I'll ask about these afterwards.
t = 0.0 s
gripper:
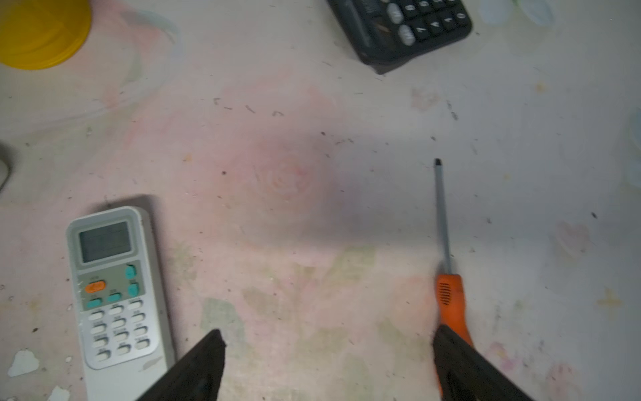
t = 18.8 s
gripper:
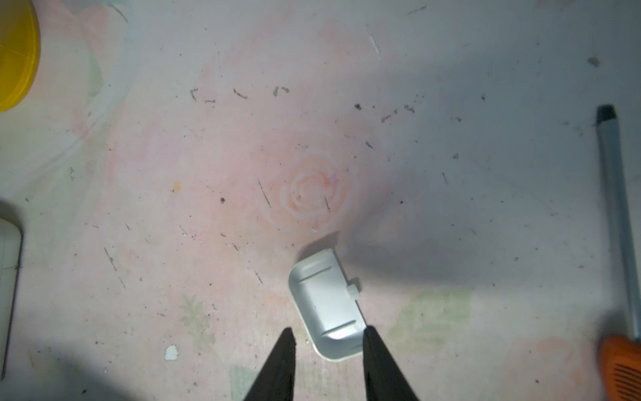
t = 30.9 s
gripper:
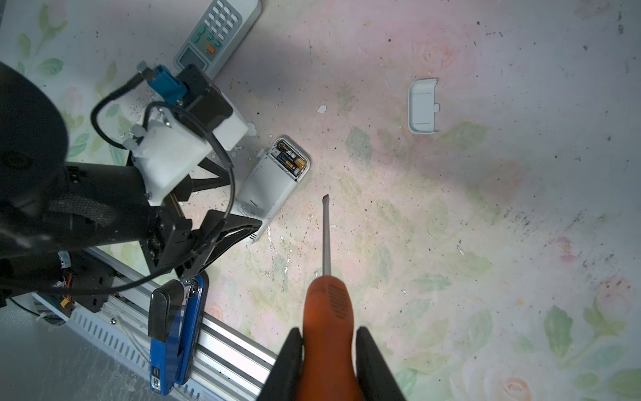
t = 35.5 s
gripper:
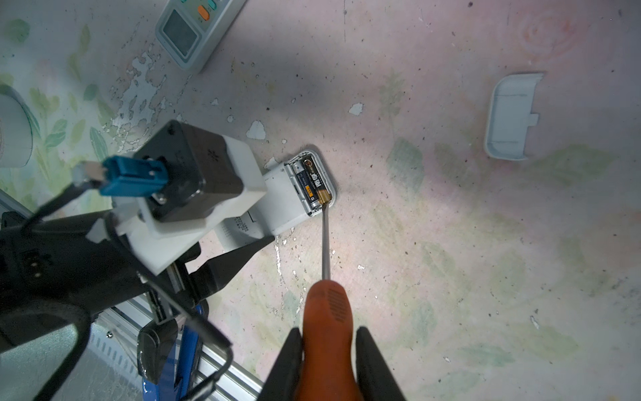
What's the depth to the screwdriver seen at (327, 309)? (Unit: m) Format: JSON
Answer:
{"answer_m": 0.087}
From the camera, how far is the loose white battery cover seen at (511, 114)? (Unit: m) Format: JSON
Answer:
{"answer_m": 0.173}
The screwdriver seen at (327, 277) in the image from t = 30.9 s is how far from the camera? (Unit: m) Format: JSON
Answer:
{"answer_m": 0.098}
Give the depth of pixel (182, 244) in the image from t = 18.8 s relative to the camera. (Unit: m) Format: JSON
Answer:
{"answer_m": 0.147}
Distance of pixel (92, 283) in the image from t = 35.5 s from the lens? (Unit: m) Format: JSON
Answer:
{"answer_m": 0.123}
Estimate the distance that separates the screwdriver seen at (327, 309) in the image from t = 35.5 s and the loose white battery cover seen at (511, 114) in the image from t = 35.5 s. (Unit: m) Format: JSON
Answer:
{"answer_m": 0.195}
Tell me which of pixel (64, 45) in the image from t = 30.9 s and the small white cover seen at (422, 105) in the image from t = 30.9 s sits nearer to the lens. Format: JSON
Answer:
{"answer": "small white cover seen at (422, 105) in the image from t = 30.9 s"}
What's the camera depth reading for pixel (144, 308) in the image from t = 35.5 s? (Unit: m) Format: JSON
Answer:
{"answer_m": 0.305}
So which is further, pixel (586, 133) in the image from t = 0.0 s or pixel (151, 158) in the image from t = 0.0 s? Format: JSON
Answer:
{"answer": "pixel (586, 133) in the image from t = 0.0 s"}
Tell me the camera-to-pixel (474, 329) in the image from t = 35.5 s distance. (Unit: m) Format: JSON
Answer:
{"answer_m": 0.205}
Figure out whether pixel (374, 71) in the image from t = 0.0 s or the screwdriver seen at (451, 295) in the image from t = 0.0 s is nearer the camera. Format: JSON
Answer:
{"answer": "screwdriver seen at (451, 295) in the image from t = 0.0 s"}
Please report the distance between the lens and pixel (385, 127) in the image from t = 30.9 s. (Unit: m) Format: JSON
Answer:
{"answer_m": 0.272}
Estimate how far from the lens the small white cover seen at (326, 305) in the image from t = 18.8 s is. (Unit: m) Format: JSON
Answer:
{"answer_m": 0.131}
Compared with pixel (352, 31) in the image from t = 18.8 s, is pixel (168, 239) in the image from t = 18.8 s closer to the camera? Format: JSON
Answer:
{"answer": false}
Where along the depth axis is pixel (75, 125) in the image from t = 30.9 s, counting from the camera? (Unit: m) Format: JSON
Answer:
{"answer_m": 0.353}
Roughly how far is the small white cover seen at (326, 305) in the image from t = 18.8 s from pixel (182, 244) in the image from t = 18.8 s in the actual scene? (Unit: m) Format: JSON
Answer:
{"answer_m": 0.100}
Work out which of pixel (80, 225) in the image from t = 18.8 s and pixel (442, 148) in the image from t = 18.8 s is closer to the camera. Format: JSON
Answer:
{"answer": "pixel (442, 148) in the image from t = 18.8 s"}
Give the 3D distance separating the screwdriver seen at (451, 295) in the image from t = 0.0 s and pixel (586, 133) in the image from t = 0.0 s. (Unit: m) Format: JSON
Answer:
{"answer_m": 0.229}
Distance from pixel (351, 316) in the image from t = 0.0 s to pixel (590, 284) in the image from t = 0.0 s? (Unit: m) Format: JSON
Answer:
{"answer_m": 0.240}
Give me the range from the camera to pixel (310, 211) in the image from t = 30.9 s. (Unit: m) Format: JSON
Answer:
{"answer_m": 0.292}
